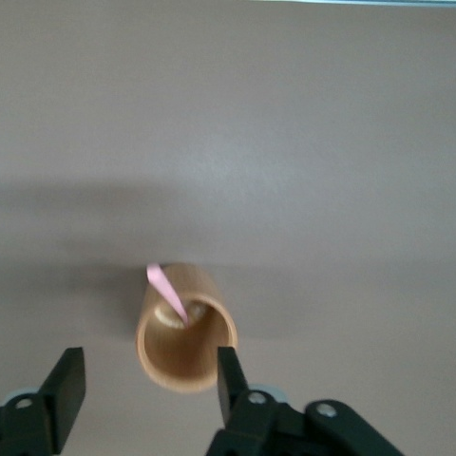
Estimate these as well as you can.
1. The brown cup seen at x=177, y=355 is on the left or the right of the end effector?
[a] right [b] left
[a] right
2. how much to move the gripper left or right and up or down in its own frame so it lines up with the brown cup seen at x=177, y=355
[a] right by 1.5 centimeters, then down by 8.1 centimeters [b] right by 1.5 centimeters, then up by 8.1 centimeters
[a] right by 1.5 centimeters, then down by 8.1 centimeters
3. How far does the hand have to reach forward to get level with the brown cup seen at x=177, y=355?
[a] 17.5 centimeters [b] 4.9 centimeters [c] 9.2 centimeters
[a] 17.5 centimeters
